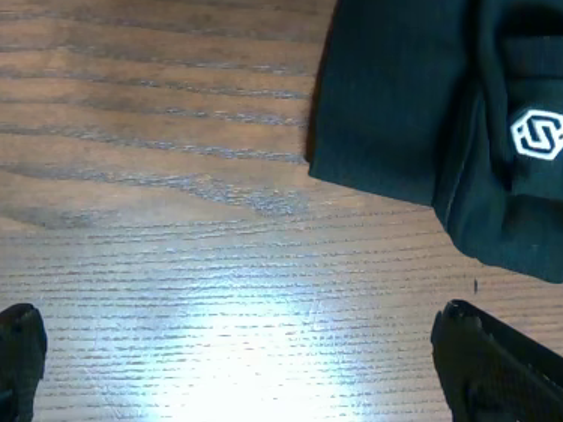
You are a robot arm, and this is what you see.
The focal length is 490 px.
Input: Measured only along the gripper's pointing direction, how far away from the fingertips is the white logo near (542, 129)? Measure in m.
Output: 0.082 m.
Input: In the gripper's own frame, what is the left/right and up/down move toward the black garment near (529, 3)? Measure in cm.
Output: 10.9 cm to the right / 4.3 cm up.
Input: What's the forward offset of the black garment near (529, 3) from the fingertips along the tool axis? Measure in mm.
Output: 119 mm.
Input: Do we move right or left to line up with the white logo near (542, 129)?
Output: Right.
